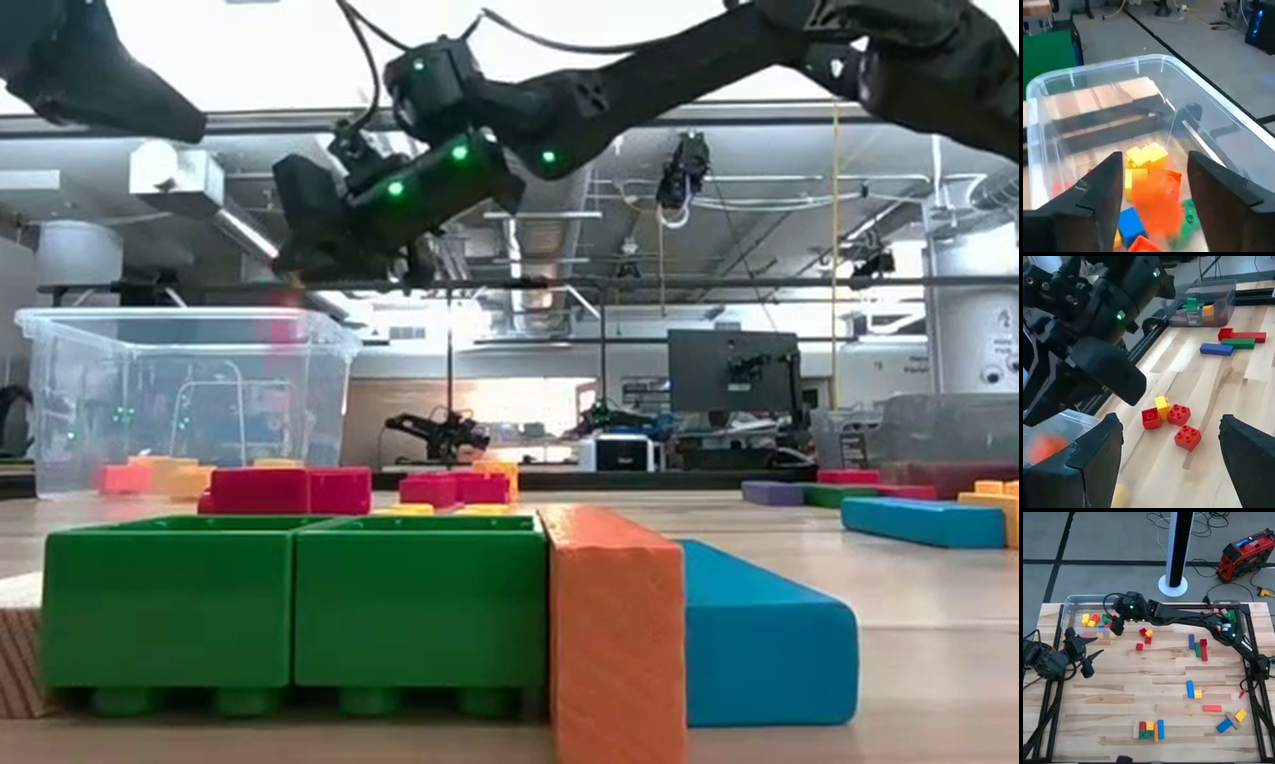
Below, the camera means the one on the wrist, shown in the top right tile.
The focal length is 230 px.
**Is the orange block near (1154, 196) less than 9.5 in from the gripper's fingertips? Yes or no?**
Yes

